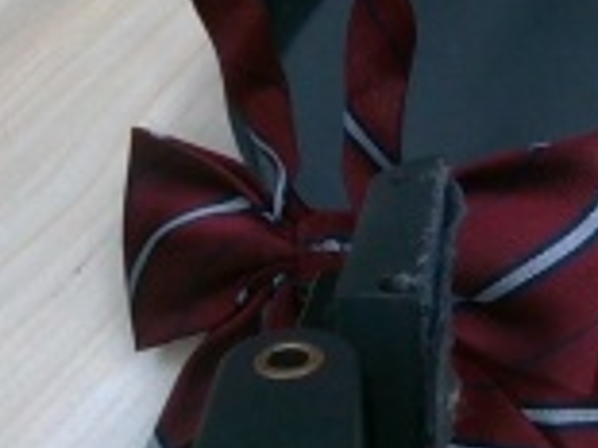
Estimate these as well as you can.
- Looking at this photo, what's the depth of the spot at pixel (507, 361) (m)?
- ~0.185 meters.
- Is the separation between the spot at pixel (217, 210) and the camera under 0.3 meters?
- Yes.
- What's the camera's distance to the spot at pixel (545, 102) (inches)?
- ~9.8 inches.
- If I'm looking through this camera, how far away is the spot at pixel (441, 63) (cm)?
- ~25.9 centimeters.
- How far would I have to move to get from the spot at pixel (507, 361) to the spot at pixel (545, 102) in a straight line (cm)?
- ~9.7 centimeters.
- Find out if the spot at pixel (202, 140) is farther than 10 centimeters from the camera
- Yes.
